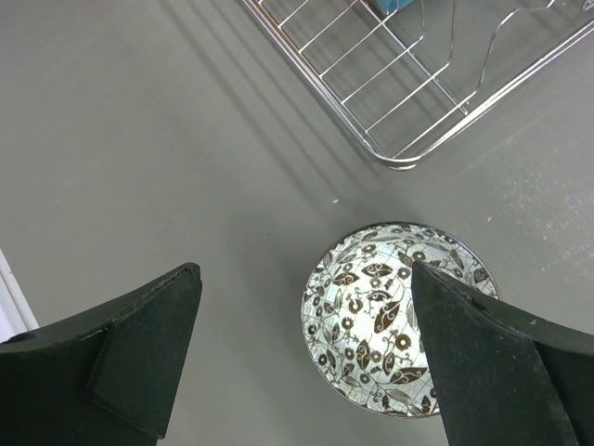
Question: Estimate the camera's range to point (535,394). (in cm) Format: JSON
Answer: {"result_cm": 6.7}

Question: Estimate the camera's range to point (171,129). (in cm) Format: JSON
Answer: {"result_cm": 34.6}

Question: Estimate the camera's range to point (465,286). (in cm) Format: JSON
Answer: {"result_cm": 11.1}

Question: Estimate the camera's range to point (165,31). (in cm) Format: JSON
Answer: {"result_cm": 35.7}

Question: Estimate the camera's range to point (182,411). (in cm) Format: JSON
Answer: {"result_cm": 32.2}

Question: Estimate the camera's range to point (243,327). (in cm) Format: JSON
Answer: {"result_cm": 31.4}

